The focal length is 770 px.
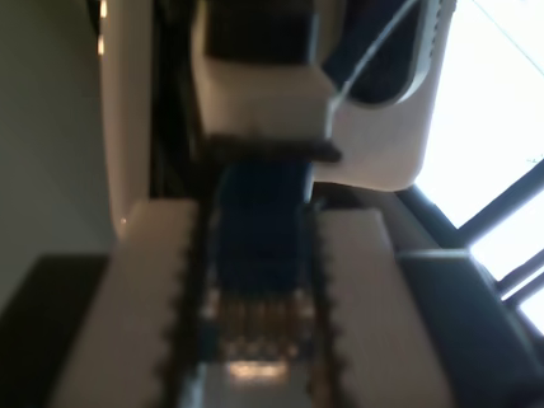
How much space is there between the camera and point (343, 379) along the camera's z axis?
3.15 inches

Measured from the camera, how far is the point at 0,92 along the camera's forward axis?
2209 millimetres

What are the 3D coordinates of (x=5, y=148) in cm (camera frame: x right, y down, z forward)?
(-74.6, -15.6, 218.0)

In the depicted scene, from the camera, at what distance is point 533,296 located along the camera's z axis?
2.49 metres

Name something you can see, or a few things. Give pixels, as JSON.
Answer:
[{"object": "cable", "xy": [261, 238]}]

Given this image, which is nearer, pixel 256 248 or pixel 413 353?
pixel 413 353

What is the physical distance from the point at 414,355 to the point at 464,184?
8.620 ft

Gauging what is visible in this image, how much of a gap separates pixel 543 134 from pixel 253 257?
8.355 ft

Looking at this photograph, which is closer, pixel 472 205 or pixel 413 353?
pixel 413 353

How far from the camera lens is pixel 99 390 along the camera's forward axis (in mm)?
77

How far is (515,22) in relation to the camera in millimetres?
2526

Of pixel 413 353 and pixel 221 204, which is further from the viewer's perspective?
pixel 221 204

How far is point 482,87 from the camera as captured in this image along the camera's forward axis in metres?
2.58

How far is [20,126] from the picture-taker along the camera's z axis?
87.34 inches

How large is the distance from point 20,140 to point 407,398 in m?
2.26

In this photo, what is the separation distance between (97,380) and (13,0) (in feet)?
7.94

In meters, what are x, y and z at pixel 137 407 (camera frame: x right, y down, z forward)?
(-0.013, 0.020, 0.077)

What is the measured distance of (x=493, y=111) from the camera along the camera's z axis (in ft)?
8.42
